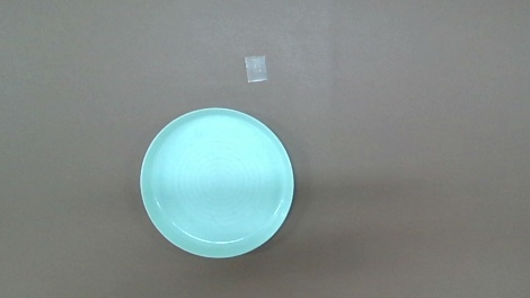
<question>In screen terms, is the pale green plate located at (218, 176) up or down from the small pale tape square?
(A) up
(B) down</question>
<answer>B</answer>
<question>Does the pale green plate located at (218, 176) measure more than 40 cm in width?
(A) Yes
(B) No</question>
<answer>B</answer>
